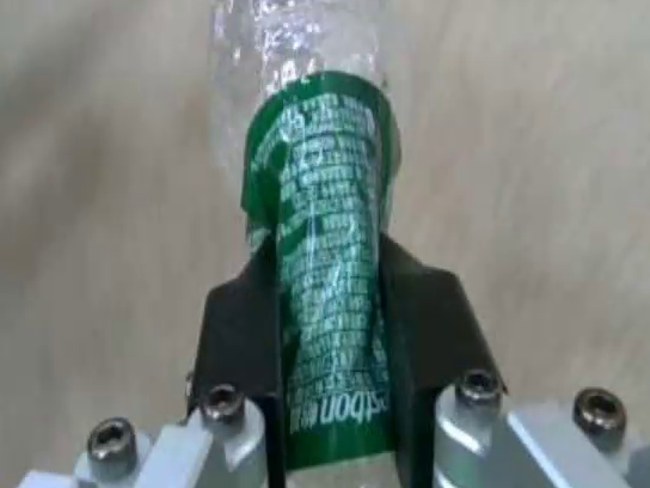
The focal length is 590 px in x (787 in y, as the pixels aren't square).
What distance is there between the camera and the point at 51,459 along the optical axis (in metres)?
0.35

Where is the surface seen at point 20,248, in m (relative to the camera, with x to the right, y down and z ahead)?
(-0.229, 0.002, 0.427)

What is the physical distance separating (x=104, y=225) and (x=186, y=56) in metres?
0.14

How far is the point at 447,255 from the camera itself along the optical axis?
14.74 inches

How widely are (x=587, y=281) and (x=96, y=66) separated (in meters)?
0.41

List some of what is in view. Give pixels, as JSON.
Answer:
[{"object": "clear bottle", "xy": [307, 22]}]

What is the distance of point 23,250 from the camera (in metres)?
0.43

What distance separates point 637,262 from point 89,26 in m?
0.47

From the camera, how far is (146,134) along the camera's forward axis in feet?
1.50

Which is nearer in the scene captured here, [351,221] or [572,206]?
[351,221]

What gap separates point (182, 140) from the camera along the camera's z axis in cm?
44.9

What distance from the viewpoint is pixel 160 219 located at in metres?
0.42

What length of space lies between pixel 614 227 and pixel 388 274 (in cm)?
29.4

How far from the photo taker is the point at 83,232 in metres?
0.42

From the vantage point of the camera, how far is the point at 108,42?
514mm

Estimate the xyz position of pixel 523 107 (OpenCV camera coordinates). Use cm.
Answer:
(13.7, -7.2, 41.5)

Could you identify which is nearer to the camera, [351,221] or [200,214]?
[351,221]

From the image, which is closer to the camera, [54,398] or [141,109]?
[54,398]
